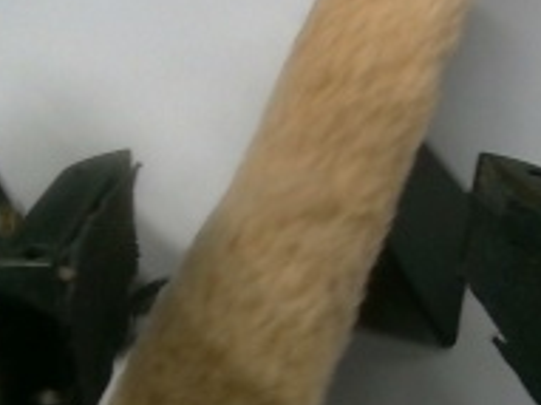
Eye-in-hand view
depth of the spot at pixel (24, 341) 7.2 cm
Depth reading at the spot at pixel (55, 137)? 28.8 cm
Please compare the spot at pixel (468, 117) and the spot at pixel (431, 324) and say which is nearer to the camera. the spot at pixel (431, 324)
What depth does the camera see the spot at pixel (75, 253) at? 7.2 cm
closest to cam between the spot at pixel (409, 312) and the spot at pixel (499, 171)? the spot at pixel (499, 171)
